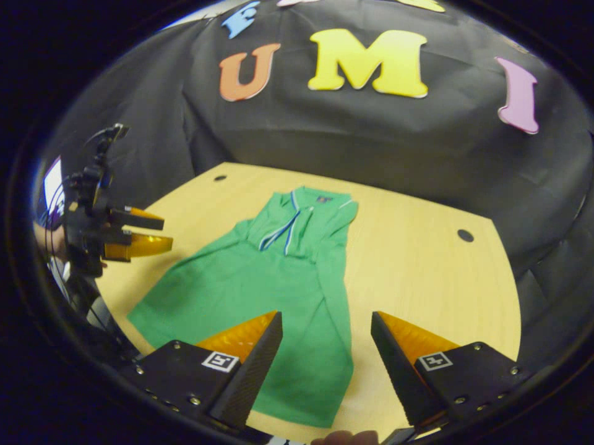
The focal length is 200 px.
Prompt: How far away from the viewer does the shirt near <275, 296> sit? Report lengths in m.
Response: Estimated at 0.298 m.

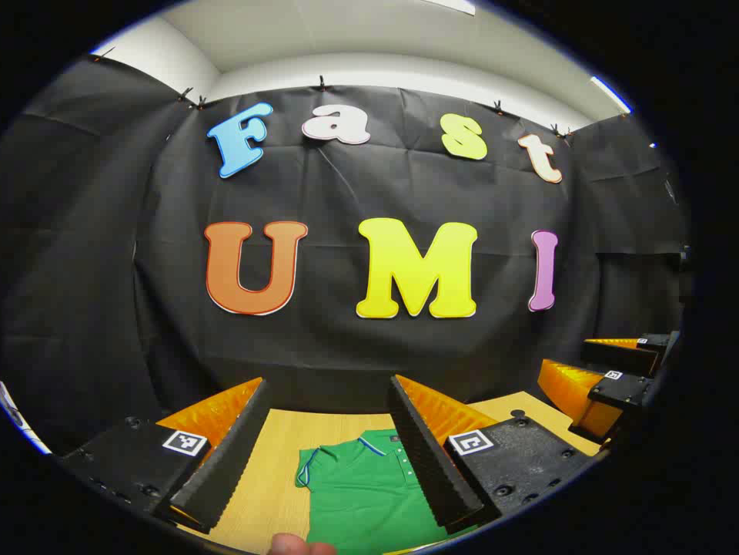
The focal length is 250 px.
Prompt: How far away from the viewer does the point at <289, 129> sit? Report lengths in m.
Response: Estimated at 0.656 m.

